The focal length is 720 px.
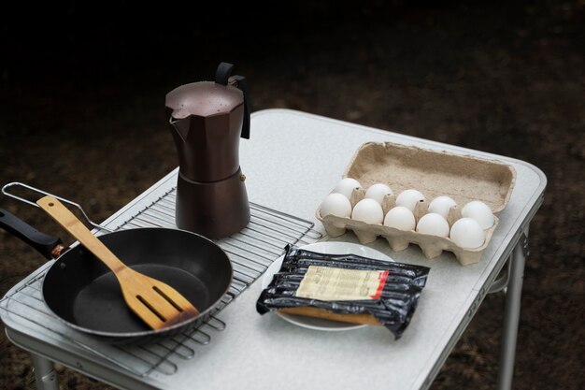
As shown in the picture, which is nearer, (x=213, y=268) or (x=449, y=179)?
(x=213, y=268)

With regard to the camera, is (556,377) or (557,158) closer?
(556,377)

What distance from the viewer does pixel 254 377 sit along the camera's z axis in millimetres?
946

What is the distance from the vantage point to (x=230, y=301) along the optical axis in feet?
3.50

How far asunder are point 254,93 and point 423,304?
2.42 metres

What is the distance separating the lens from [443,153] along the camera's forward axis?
4.48 ft

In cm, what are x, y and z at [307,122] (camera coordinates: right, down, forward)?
(4, -17, 165)

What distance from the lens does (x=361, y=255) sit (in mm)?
1150

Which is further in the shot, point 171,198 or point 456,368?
point 456,368

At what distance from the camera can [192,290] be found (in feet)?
3.51

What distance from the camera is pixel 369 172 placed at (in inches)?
54.6

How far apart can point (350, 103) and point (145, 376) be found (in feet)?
8.24

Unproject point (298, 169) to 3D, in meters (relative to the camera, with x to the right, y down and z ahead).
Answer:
(0.01, -0.05, 1.46)

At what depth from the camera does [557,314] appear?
2133 mm

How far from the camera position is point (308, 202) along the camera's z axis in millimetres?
1337

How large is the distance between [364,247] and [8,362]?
1290mm

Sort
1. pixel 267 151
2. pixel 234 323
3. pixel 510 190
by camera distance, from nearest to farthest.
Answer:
pixel 234 323
pixel 510 190
pixel 267 151

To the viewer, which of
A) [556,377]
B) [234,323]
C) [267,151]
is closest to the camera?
[234,323]

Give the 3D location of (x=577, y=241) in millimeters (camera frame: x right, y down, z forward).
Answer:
(959, 157, 2420)

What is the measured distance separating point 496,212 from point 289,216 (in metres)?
0.36

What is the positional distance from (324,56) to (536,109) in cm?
111

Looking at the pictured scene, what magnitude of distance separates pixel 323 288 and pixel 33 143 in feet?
7.39

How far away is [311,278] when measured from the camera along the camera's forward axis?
107 centimetres
